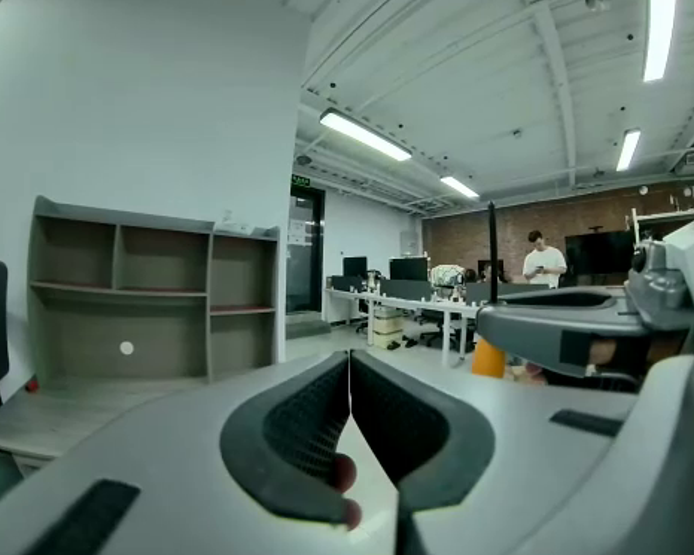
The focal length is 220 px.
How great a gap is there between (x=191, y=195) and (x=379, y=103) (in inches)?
84.70

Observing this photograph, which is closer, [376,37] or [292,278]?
[376,37]

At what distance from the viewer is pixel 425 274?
8.760ft

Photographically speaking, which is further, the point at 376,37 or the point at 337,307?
the point at 337,307

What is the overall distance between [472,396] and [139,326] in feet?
3.29

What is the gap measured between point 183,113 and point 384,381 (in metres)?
1.13

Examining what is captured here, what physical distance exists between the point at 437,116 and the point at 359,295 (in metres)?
2.64

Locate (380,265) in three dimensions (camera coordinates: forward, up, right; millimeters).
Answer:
(4997, 259, 749)

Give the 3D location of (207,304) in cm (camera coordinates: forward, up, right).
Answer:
(70.4, -10.3, -47.4)

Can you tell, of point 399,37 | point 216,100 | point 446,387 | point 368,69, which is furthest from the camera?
point 368,69

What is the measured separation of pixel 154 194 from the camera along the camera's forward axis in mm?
642

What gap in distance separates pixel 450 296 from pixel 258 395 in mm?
2970

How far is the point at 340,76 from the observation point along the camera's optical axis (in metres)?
1.56

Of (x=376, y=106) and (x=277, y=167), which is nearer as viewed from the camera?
(x=277, y=167)

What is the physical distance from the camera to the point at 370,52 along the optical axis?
128.6 centimetres

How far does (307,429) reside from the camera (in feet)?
0.27

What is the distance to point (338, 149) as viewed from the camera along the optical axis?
2.84m

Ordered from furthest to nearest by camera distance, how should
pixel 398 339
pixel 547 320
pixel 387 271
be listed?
pixel 387 271
pixel 398 339
pixel 547 320

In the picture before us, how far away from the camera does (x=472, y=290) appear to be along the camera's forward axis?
85.63 inches

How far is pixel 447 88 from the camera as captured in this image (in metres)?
1.61

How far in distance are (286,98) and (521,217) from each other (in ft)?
16.72

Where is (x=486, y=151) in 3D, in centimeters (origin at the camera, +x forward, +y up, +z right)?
(268.9, 180.9, 209.0)

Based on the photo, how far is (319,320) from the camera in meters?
4.08
